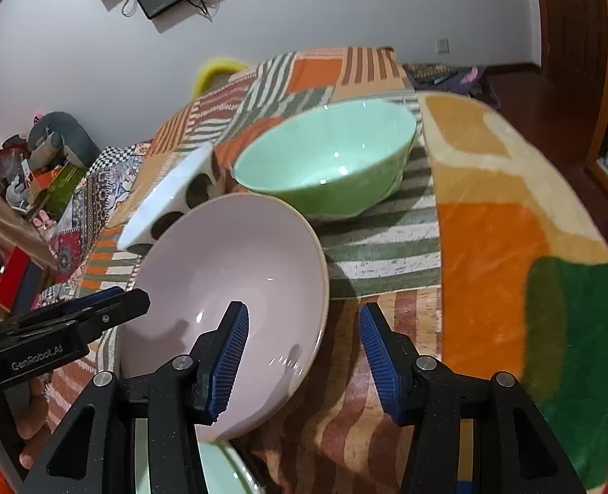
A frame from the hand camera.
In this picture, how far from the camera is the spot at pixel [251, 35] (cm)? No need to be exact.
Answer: Around 108 centimetres.
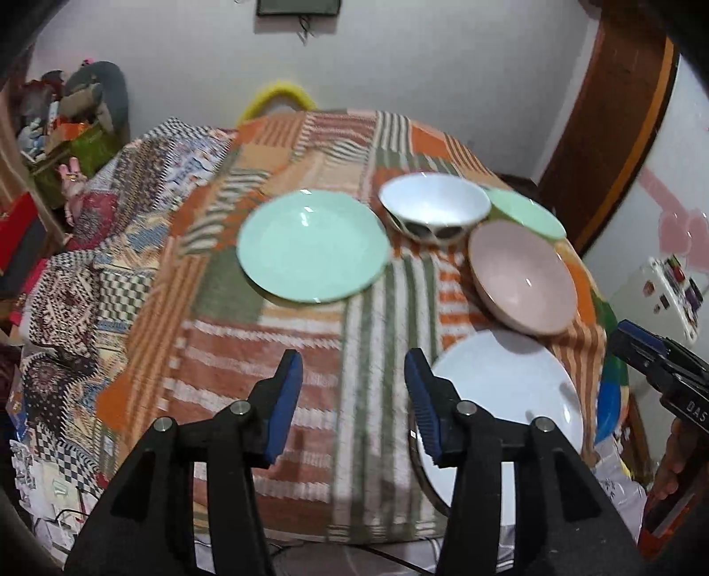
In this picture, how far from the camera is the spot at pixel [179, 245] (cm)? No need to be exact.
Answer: Around 41 centimetres.
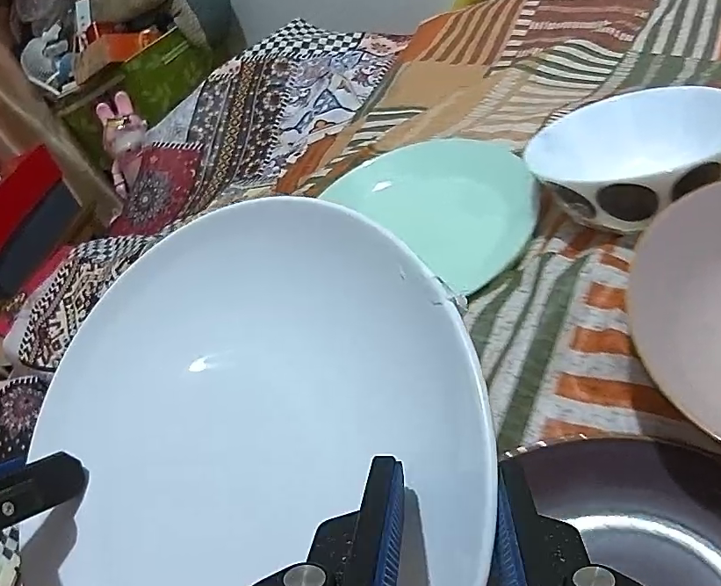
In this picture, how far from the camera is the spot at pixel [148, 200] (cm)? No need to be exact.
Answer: Around 94 centimetres.
